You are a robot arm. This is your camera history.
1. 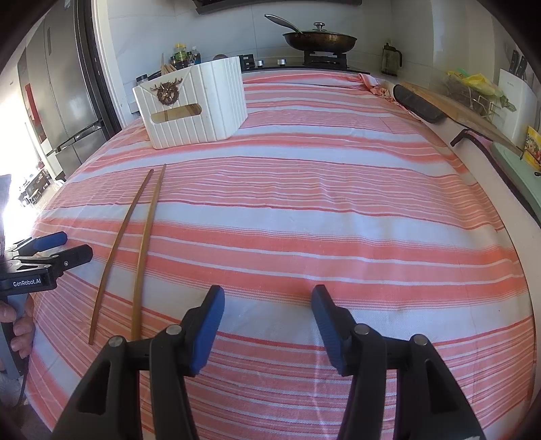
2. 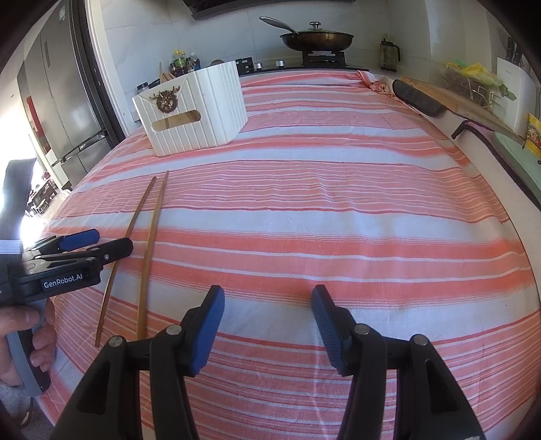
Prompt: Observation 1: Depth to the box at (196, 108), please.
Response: I'd estimate 241 mm.

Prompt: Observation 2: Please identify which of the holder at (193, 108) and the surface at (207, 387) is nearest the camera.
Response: The surface at (207, 387), I think.

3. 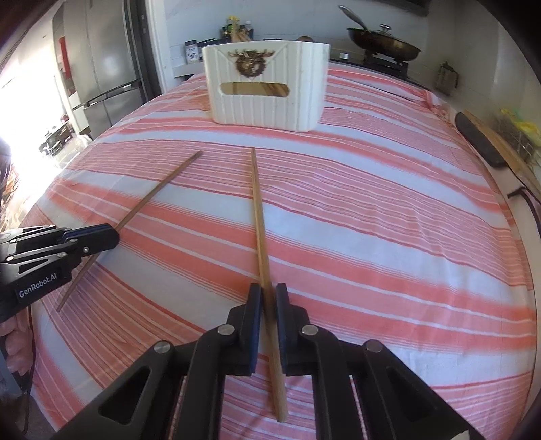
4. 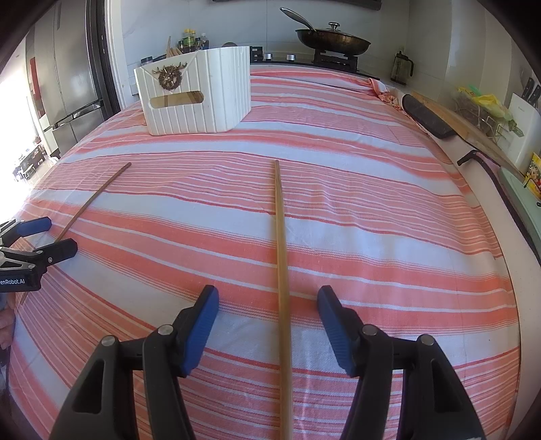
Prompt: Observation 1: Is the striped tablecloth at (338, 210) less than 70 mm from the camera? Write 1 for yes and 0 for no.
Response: 0

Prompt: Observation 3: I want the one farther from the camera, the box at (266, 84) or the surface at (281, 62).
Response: The box at (266, 84), by depth.

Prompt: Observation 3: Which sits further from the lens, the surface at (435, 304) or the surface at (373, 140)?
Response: The surface at (373, 140) is the more distant one.

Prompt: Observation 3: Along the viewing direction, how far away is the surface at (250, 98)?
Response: I'd estimate 224 mm.

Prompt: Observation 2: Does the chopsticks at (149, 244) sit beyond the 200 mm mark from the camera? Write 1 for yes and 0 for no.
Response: 0

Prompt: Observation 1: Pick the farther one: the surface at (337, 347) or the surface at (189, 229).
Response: The surface at (189, 229), by depth.

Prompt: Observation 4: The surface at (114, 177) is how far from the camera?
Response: The depth is 204 mm.

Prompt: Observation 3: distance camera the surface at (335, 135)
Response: Its depth is about 240 mm.

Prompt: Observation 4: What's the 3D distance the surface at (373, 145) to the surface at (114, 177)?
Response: 346 mm or so.

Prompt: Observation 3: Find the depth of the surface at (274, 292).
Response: The depth is 124 mm.

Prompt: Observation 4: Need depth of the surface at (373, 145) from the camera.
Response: It's about 240 mm away.

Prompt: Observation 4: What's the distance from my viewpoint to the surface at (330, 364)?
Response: I'd estimate 93 mm.

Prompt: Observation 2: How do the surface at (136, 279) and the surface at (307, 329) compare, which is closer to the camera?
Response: Looks like the surface at (307, 329).

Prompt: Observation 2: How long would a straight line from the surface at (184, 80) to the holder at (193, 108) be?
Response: It comes to 47 mm.

